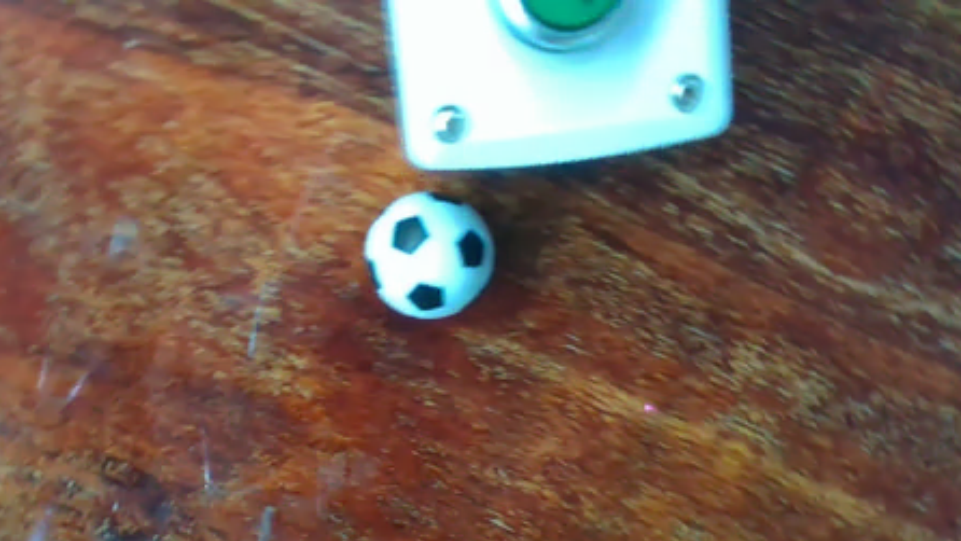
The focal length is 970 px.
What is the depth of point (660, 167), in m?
0.287
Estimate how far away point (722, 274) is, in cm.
29.4
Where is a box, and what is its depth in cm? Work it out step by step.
Pixel: (556, 87)
Edges: (395, 85), (731, 85)
Size in the image = 731 − 395 = 336 px
Real size ≈ 7.3 cm
Distance = focal length × real size / size in the image = 970 × 7.3 / 336 = 21.1 cm
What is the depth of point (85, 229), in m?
0.293
